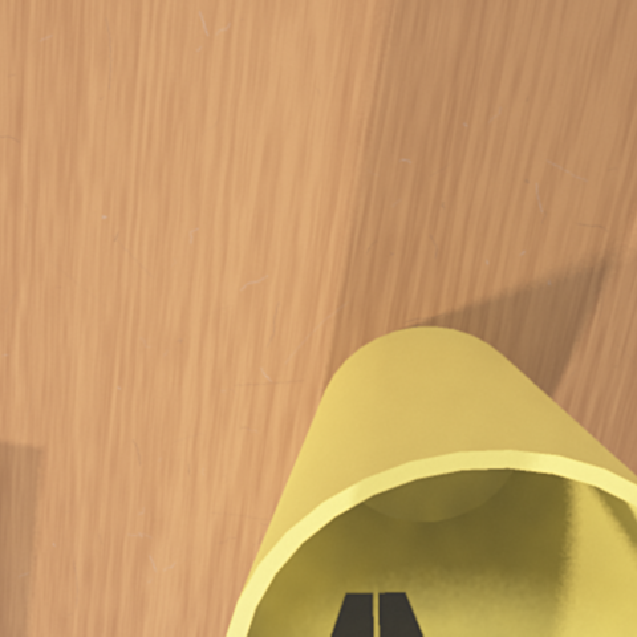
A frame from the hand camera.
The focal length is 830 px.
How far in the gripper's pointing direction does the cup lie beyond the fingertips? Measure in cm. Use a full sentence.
In the gripper's forward direction, the gap from the tips to the cup measures 8 centimetres.
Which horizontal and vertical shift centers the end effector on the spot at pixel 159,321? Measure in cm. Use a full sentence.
The end effector points straight at the spot at pixel 159,321 after shifting 6 centimetres left and 3 centimetres up.
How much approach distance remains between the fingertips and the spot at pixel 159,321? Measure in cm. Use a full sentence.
Ignoring sideways offset, the spot at pixel 159,321 is ahead of the fingertips along the tool axis by 8 centimetres.
